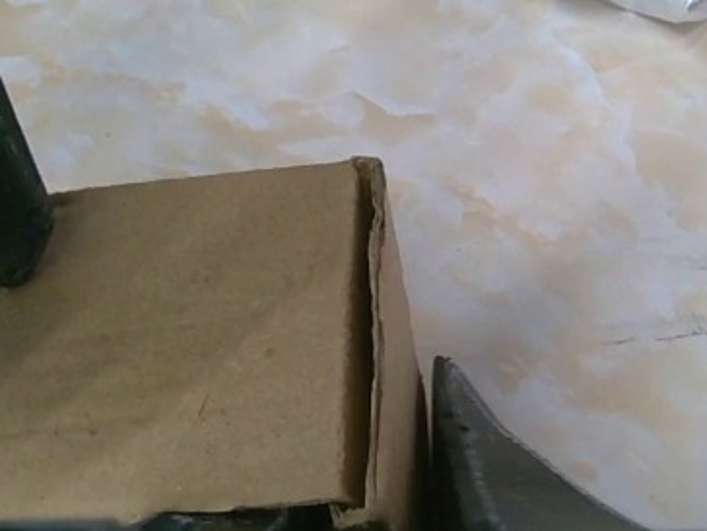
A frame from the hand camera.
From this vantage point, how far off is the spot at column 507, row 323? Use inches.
Looks like 7.3 inches.
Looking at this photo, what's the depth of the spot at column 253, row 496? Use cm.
7.9 centimeters from the camera.
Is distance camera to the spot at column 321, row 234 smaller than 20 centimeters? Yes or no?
Yes.
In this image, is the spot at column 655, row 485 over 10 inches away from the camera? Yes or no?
No.
